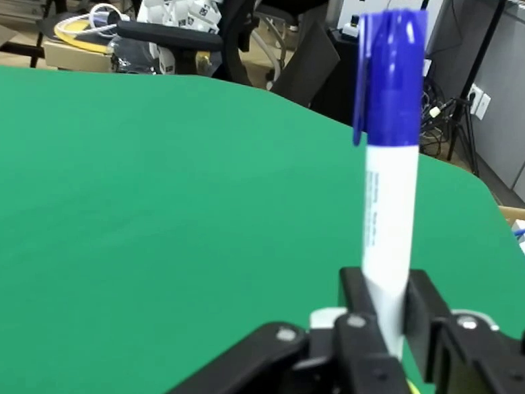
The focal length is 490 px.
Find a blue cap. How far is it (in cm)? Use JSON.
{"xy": [389, 91], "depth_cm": 14.1}
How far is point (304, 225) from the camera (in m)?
0.465
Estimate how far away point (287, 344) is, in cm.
11.5
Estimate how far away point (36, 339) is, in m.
0.302
